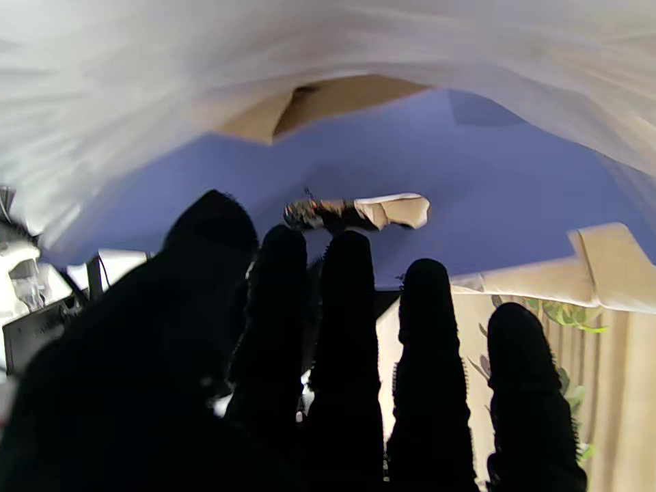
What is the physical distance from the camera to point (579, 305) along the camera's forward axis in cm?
55.2

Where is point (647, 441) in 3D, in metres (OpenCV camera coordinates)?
(0.399, 0.244, 0.431)

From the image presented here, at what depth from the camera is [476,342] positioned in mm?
781

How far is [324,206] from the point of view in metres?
0.27

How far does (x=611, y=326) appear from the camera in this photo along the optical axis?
49.4 cm

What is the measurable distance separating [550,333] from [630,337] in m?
0.14

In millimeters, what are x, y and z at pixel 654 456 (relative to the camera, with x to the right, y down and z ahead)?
(399, 258, 421)

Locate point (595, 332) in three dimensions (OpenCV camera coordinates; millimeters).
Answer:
(392, 127, 517)

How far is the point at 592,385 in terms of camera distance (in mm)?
514

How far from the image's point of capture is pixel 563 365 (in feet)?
1.87

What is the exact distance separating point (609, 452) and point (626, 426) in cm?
4.8

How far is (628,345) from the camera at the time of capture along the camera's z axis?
0.47 m

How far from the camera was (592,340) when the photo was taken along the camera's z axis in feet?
1.71

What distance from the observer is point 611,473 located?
1.543ft

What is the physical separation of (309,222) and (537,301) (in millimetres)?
547
